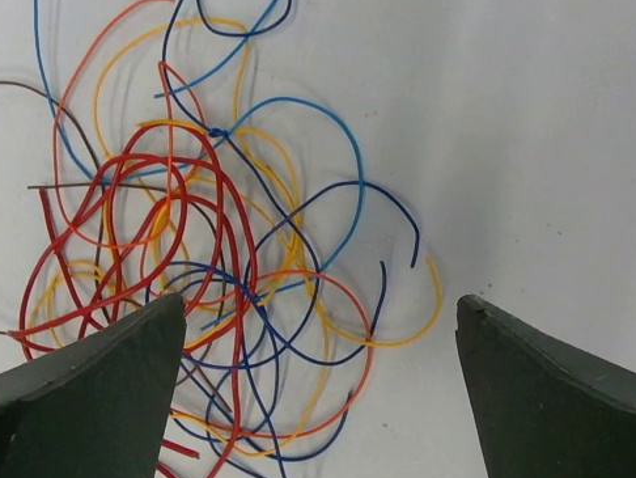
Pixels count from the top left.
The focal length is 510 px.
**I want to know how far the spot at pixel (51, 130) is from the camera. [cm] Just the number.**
31.4

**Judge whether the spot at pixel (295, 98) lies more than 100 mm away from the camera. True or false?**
true

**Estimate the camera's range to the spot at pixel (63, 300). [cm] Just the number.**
31.6

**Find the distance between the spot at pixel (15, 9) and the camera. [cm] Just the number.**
32.0

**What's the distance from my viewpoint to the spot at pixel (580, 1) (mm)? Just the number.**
224

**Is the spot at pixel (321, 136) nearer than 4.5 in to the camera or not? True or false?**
false

